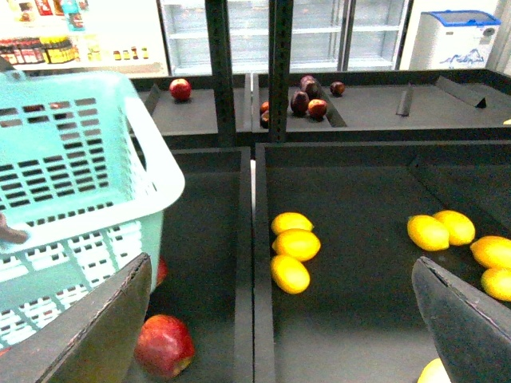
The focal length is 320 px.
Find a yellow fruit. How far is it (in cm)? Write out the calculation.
Location: (295, 243)
Edges: (295, 228), (296, 258)
Size in pixels = √((296 - 295)² + (258 - 228)²) = 30 px
Real size ≈ 6.1 cm
Distance from the camera = focal length · real size / size in pixels = 320 · 6.1 / 30 = 65.1 cm
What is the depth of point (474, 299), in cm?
7.9
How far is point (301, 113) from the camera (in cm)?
119.3
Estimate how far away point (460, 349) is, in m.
0.080
